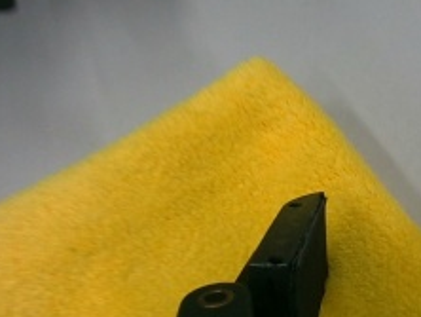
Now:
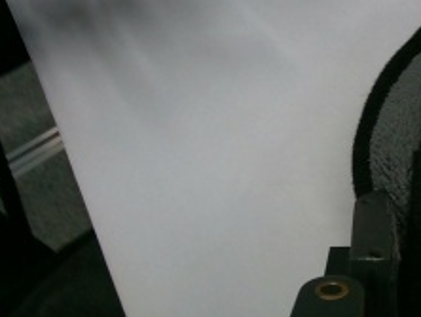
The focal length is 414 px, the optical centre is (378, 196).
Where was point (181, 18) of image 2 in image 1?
[27, 43]
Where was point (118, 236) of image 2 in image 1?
out of view
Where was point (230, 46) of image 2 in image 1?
[62, 95]
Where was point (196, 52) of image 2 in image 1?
[23, 94]
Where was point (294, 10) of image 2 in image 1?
[149, 61]
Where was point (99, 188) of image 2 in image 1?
out of view
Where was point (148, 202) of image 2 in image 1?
out of view
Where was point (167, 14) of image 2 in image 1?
[15, 34]
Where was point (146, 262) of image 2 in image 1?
out of view
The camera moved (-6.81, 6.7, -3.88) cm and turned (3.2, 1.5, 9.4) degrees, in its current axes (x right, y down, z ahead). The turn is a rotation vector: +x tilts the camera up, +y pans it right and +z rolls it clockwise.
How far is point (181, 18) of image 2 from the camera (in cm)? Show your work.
Same point in image 1: (27, 43)
Lens distortion: small
With the camera's turn undone = (27, 43) rotated by (-3.2, -1.5, -9.4) degrees = (-5, 126)
Disparity in x = -5 - 181 = -186 px
Pixels from centre = -5 - 378 = -383 px
Depth = (focal length × move right - pixels from centre × move ahead) / disparity = (414 × (-6.81) - (-383) × (-3.88)) / (-186) = (-2819.34 - 1486.04) / (-186) = -4305.38 / (-186) = 23.1 cm
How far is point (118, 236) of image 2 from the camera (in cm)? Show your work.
Same point in image 1: out of view, so can't triangulate
Estimated depth ≈ 16.6 cm
